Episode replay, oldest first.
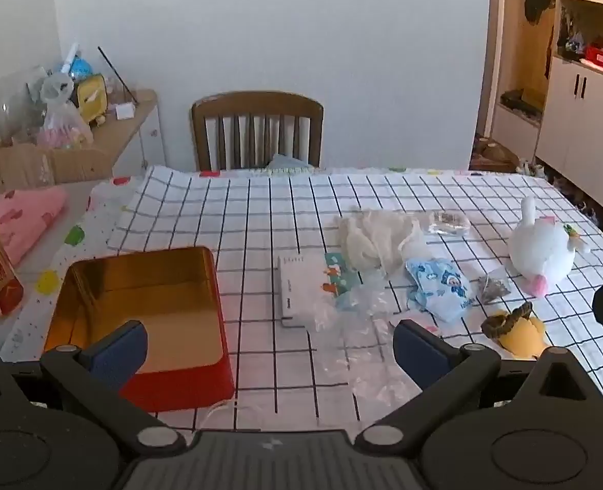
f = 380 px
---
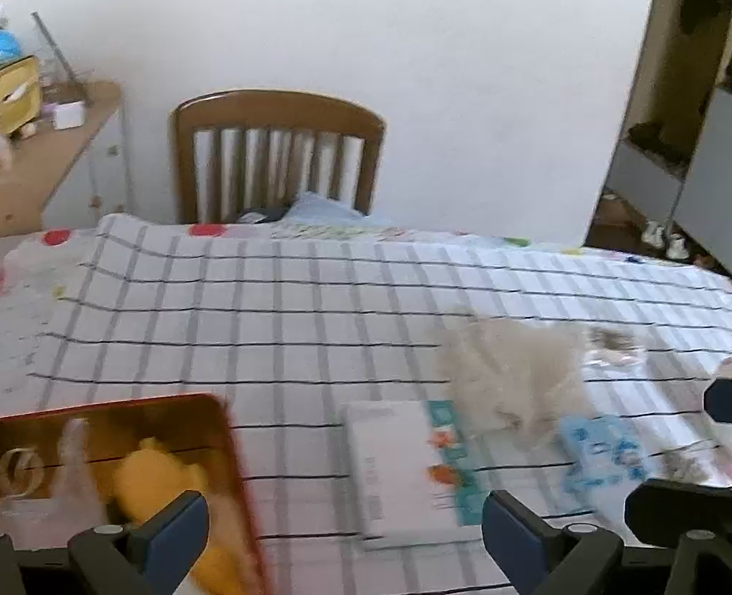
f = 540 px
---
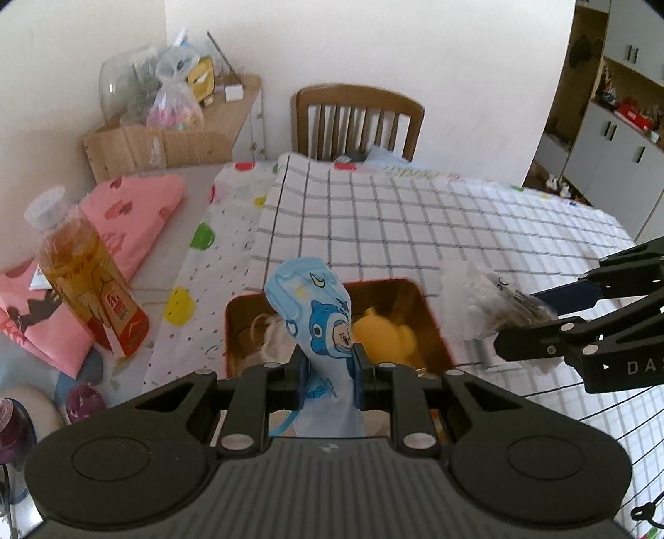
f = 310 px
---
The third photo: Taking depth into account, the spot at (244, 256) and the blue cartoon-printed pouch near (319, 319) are 0.278 meters apart.
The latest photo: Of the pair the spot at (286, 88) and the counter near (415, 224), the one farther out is the spot at (286, 88).
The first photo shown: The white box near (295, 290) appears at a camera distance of 0.449 meters.
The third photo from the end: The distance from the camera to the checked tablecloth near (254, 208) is 0.644 meters.
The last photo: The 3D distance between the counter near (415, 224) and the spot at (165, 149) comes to 0.485 meters.
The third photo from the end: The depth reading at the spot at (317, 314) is 0.419 meters.
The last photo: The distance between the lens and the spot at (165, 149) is 0.511 meters.
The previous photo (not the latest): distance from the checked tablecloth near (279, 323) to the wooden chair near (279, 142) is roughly 0.796 meters
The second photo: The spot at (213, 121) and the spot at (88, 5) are 0.405 meters apart.
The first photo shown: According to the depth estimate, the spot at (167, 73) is 1.193 meters from the camera.
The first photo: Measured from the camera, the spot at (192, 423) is 0.322 meters away.
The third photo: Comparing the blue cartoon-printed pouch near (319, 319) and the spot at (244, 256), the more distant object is the spot at (244, 256).
